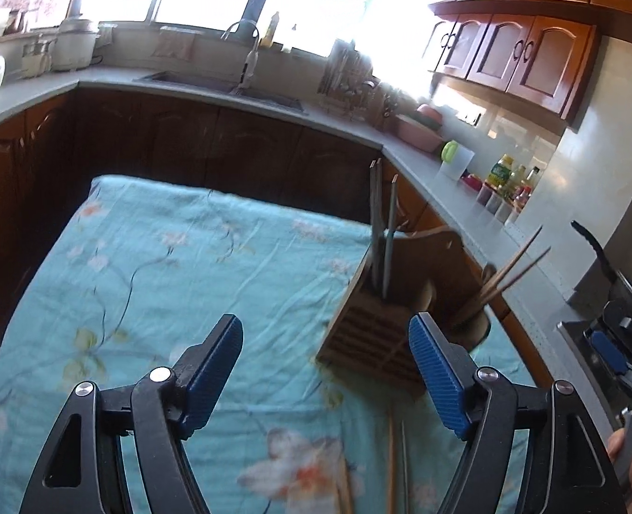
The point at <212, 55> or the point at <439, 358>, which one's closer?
point at <439, 358>
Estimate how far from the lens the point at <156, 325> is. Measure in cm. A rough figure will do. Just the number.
28
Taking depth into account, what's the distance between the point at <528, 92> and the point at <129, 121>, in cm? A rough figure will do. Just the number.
158
